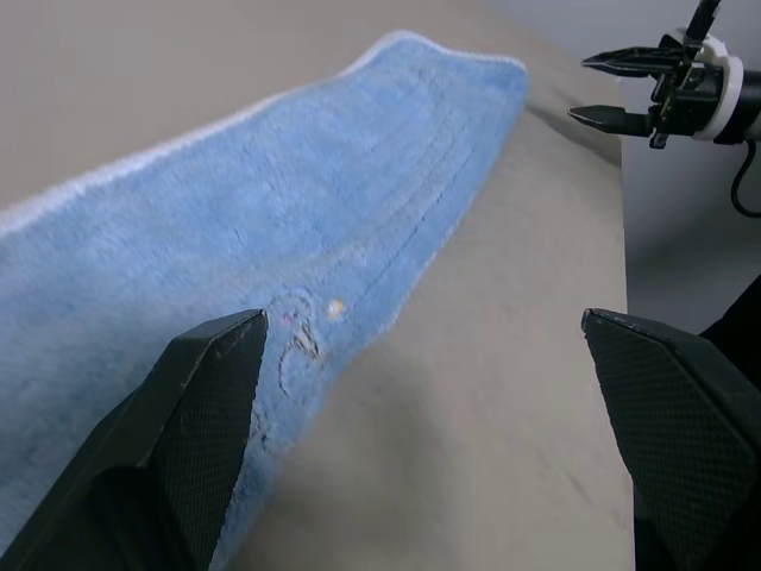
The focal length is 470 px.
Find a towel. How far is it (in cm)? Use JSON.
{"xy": [307, 208], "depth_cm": 19.8}
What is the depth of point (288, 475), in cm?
13.1
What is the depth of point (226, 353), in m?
0.08
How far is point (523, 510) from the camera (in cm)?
15.6
